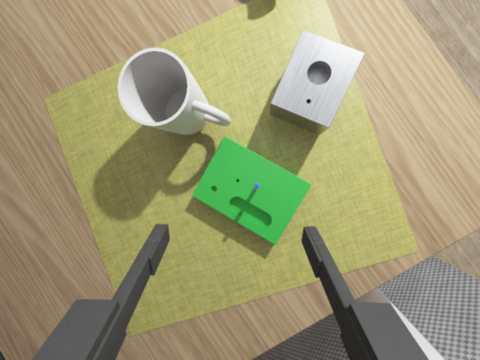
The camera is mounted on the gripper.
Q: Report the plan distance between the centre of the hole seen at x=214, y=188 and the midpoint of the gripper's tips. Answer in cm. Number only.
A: 5.3
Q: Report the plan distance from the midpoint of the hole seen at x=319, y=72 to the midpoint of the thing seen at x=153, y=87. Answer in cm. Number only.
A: 17.1
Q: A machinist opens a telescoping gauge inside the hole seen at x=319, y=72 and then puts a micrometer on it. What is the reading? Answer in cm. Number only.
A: 2.6
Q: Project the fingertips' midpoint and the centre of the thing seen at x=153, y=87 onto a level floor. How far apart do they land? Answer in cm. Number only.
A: 15.5
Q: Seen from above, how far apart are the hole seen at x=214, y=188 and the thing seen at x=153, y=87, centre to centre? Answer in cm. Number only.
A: 11.5
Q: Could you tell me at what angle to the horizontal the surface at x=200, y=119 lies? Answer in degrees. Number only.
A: 86
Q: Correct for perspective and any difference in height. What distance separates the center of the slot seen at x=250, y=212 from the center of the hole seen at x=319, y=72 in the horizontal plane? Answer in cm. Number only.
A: 17.9
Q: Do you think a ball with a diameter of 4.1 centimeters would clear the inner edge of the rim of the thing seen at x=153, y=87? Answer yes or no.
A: yes
